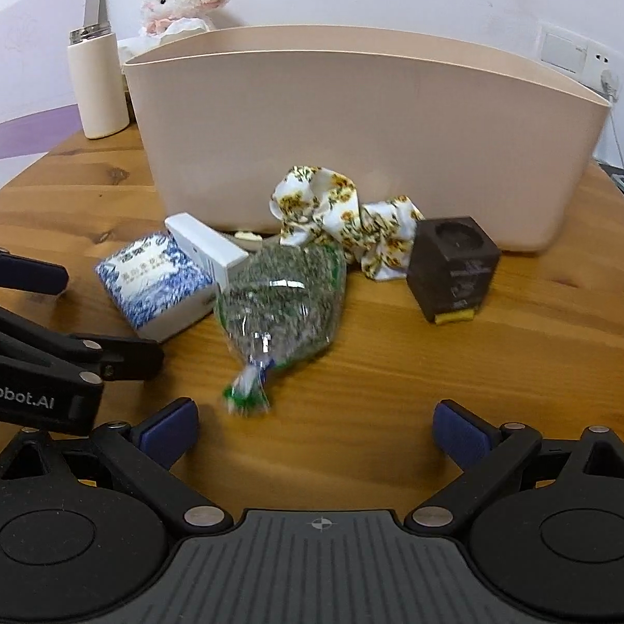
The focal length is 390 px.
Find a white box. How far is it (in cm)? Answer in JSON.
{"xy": [207, 248], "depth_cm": 18.1}
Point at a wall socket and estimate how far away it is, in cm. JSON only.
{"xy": [577, 54], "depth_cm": 41.3}
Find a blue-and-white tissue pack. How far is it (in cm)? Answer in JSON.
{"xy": [155, 284], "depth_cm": 17.5}
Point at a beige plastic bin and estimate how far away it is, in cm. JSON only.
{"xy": [365, 131], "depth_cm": 17.1}
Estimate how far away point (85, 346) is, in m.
0.113
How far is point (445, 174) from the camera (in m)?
0.186
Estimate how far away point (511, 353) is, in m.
0.179
